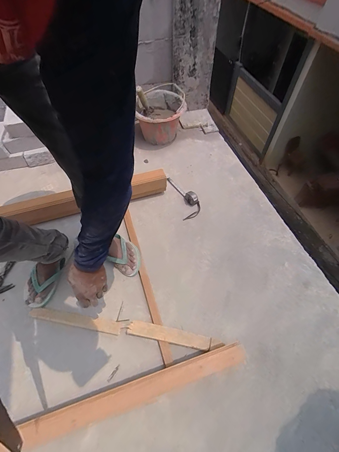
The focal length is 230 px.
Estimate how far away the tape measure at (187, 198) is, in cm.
109.6
